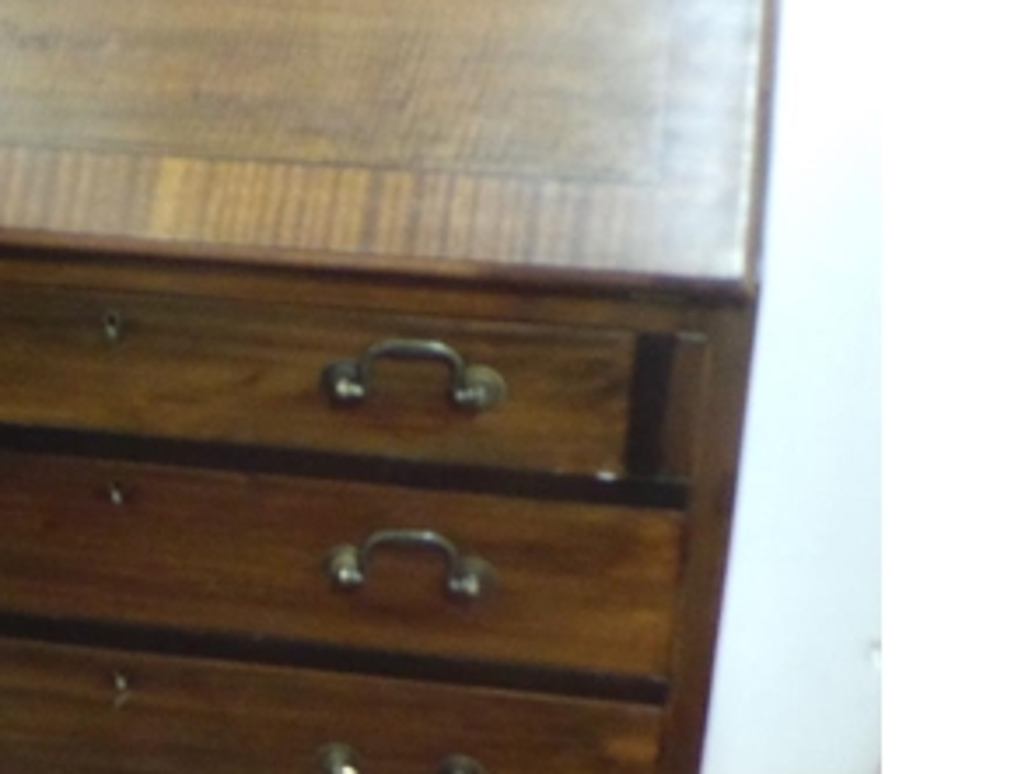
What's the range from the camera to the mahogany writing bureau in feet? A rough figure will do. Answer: ~6 ft
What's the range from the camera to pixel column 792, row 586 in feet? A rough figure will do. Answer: ~8 ft
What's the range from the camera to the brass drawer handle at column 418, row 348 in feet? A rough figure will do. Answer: ~6 ft
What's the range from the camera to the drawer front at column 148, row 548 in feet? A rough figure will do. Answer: ~6 ft
